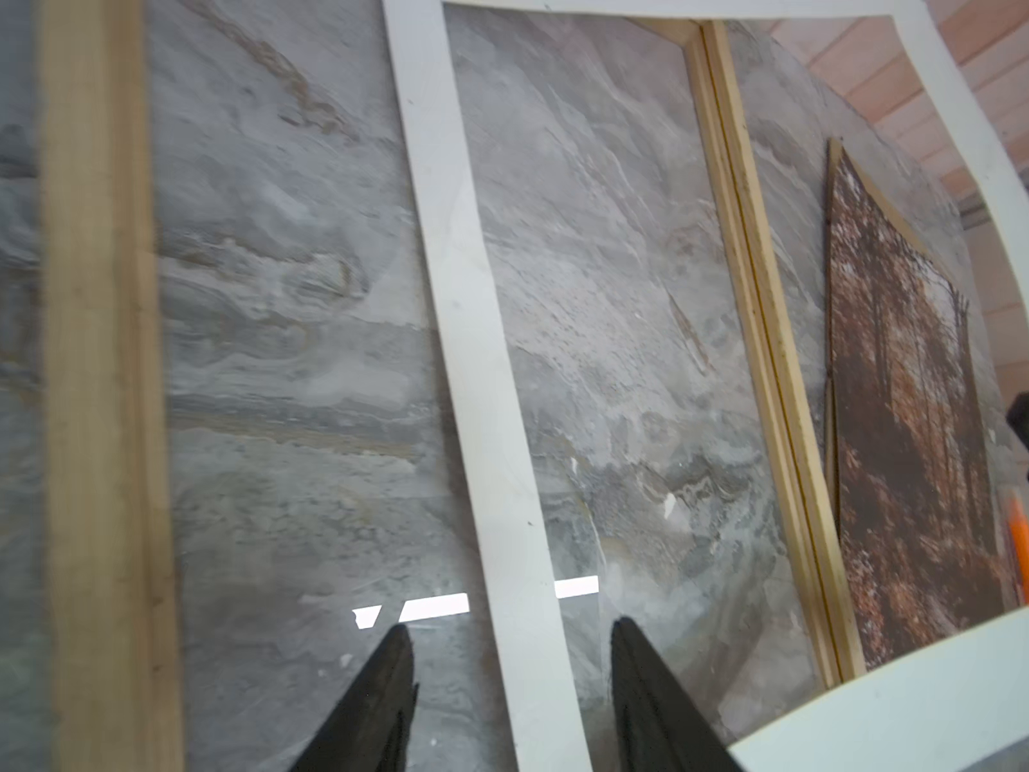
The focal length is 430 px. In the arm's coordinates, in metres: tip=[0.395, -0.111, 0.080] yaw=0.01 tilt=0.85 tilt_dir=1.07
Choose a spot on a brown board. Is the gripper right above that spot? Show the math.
Brown board: pixel (911, 480)
Going straight down, the gripper lands at: (412, 600)
Error right in the image ≈ 0.419 m
Error up in the image ≈ 0.050 m
Image right, in the arm's axes = (cos(yaw), sin(yaw)) = (cos(0.01), sin(0.01)) = (1.000, 0.010)
Image up, in the arm's axes = (-sin(yaw), cos(yaw)) = (-0.010, 1.000)
Move = error right × image right + error up × image up = 0.419 × (1.000, 0.010) + 0.050 × (-0.010, 1.000) = (0.418, 0.054) m
Target = tip + move = (0.395, -0.111) + (0.418, 0.054) = (0.813, -0.057) m
Distance to move = √(0.418² + 0.054²) = 0.421 m
Lined up (within 0.02 m)? 0.421 ≥ 0.02, so no
